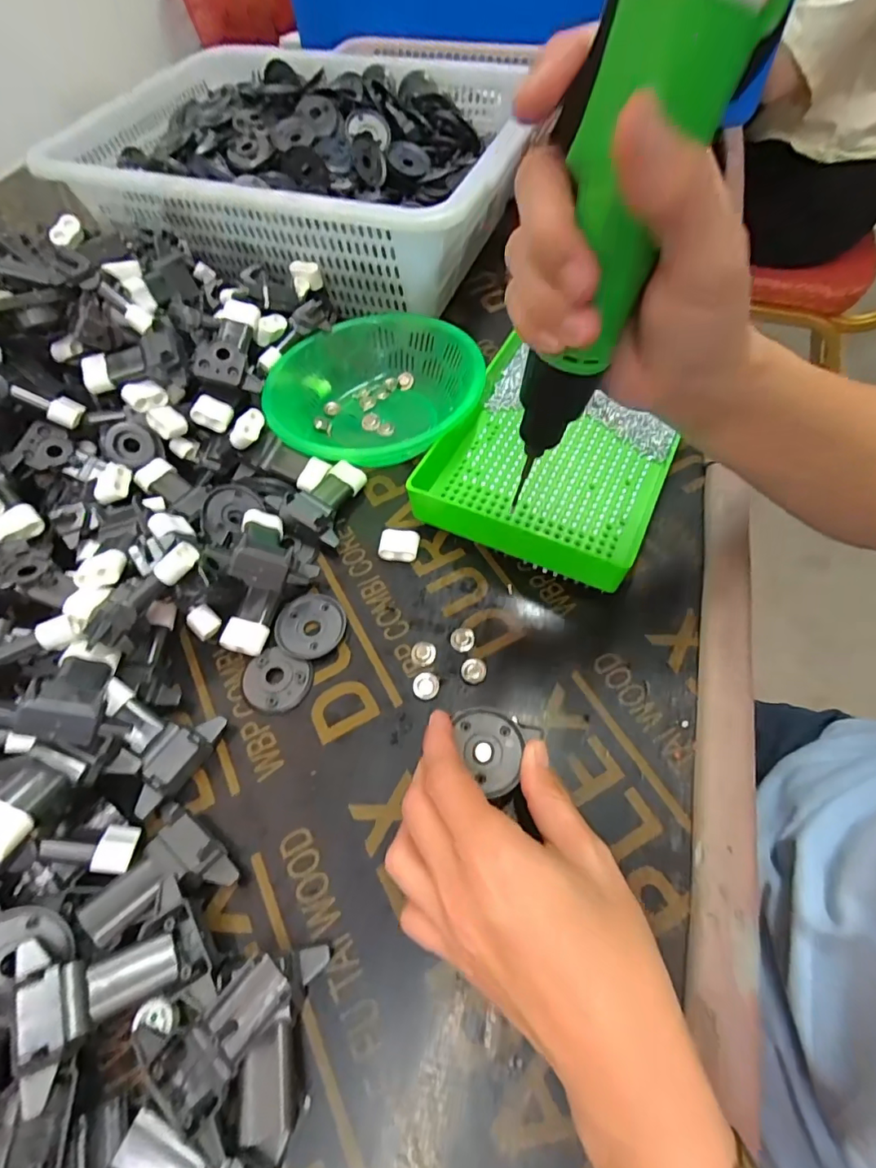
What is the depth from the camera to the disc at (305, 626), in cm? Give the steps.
Edge pixels: (274, 626), (346, 626)
Actual span across the view ≈ 4.5 cm
Apparent span = 346 − 274 = 72 px
Focal length ≈ 520 px
Distance = focal length × actual span ÷ apparent span = 520 × 4.5 ÷ 72 = 32.5 cm
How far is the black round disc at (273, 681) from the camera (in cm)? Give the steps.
Edge pixels: (245, 667), (305, 697)
Actual span across the view ≈ 4.0 cm
Apparent span = √((305 − 245)² + (697 − 667)²) = 67 px
Distance = focal length × actual span ÷ apparent span = 520 × 4.0 ÷ 67 = 31.0 cm
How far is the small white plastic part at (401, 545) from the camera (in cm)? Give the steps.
Edge pixels: (378, 545), (419, 545)
Actual span across the view ≈ 2.8 cm
Apparent span = 419 − 378 = 41 px
Distance = focal length × actual span ÷ apparent span = 520 × 2.8 ÷ 41 = 35.5 cm
